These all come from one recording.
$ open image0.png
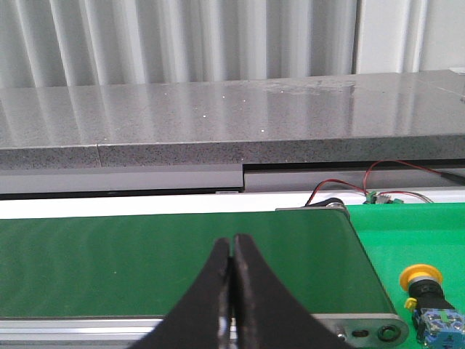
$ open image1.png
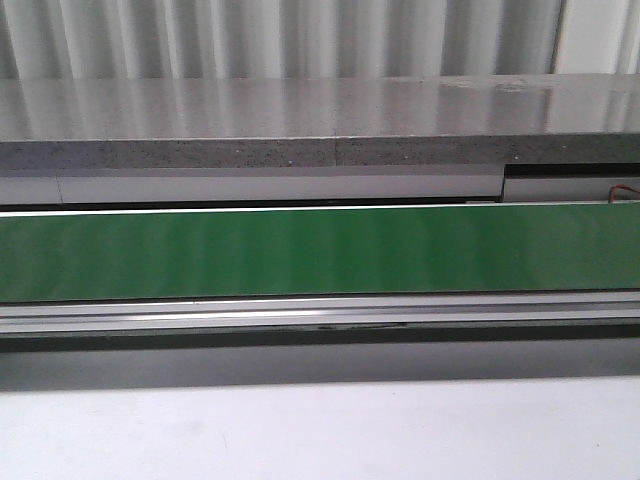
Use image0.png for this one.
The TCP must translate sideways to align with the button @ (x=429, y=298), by 6.8 in to the right.
